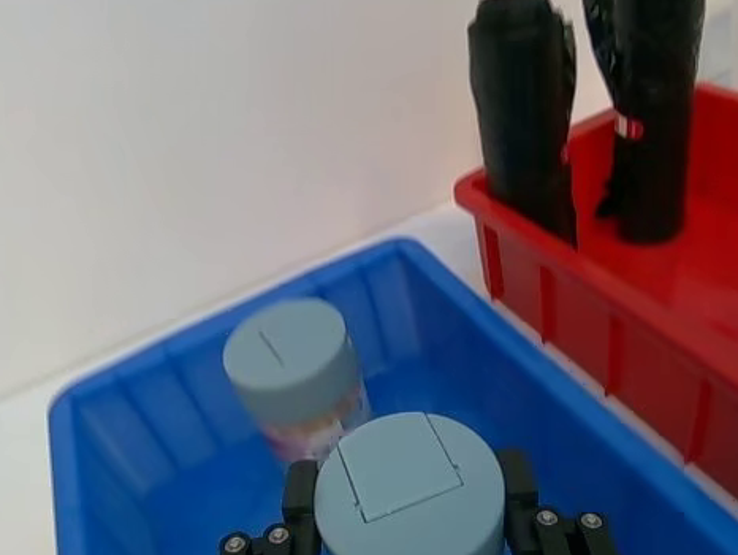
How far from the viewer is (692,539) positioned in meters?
0.167

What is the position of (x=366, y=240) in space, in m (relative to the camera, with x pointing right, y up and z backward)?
(-0.002, 0.026, -0.431)

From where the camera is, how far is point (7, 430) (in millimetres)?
351

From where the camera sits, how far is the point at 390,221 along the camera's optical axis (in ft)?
1.429

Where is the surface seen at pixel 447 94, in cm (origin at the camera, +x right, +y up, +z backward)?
(5.2, 12.0, -40.9)

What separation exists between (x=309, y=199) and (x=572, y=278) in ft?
0.635

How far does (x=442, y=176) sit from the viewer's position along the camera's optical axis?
43.7 cm

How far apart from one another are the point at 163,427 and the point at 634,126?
0.278 meters

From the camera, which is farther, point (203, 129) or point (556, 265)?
point (203, 129)

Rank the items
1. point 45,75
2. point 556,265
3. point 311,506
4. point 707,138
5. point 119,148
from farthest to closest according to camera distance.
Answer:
point 707,138, point 119,148, point 45,75, point 556,265, point 311,506

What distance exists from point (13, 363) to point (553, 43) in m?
0.337

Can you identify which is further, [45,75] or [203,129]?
[203,129]

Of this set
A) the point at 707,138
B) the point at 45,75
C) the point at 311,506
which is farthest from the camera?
the point at 707,138

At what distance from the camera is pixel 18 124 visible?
0.308 meters

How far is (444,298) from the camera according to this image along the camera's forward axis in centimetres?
26.9

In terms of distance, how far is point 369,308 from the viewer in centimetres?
30.4

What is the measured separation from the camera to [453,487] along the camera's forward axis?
0.169 meters

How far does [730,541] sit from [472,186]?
209mm

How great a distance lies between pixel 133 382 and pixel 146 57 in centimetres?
16.7

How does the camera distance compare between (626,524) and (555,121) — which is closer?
(626,524)

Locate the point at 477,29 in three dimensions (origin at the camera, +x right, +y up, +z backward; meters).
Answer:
(0.046, 0.105, -0.263)

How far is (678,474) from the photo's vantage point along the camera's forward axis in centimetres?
17.3

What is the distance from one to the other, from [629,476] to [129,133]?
0.288 metres
